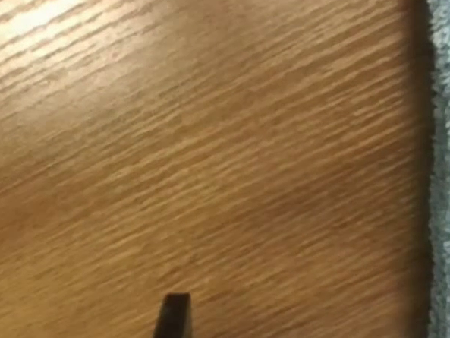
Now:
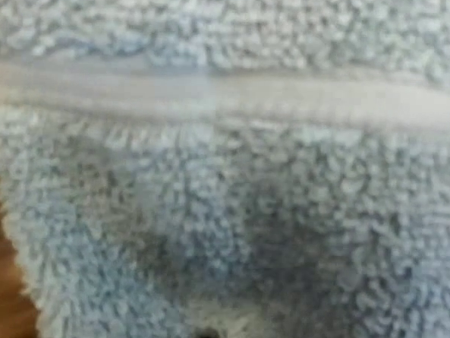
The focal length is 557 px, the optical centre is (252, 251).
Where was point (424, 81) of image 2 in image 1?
out of view
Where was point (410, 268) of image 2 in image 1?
out of view
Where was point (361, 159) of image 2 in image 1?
out of view
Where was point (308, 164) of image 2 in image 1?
out of view
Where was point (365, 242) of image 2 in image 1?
out of view
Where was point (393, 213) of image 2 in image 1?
out of view
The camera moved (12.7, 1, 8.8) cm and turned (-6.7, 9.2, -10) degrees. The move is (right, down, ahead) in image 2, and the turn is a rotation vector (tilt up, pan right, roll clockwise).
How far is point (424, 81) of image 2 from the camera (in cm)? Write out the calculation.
Same point in image 1: out of view, so can't triangulate
Depth by eye ≈ 11.0 cm
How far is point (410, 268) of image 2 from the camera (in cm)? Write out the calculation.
Same point in image 1: out of view, so can't triangulate
Depth by eye ≈ 11.0 cm
